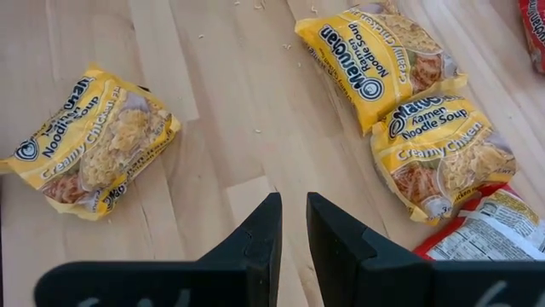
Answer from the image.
- Suppose this picture is shown in an ordinary, unmirrored preview. Does the yellow noodle packet at x=80, y=160 appear on the right or left side of the red-and-white packet at x=495, y=233?
- left
- If the arm picks up the yellow noodle packet at x=80, y=160 and sets it down on the red-and-white packet at x=495, y=233, is its sideways motion in the image leftward?
- no
